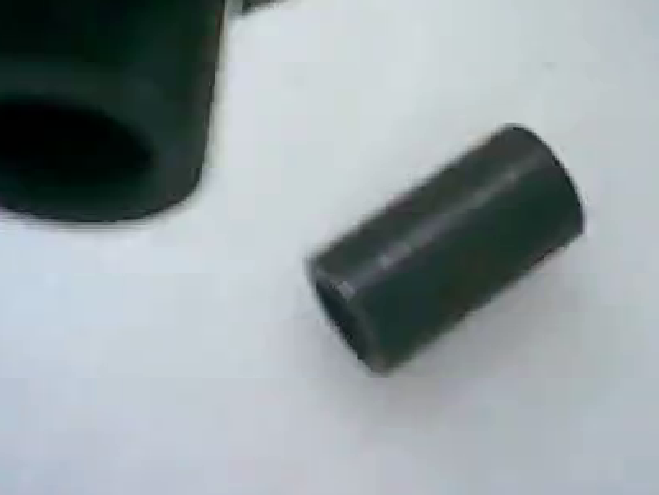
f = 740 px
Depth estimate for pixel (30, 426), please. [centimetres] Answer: approximately 26.5 centimetres
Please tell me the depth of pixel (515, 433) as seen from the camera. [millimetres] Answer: approximately 258 millimetres
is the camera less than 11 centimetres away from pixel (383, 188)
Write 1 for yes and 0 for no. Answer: 0
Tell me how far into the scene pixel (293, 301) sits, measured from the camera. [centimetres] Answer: approximately 24.9 centimetres
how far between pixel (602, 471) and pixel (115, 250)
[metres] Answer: approximately 0.184 metres
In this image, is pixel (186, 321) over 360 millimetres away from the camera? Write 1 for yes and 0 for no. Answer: 0
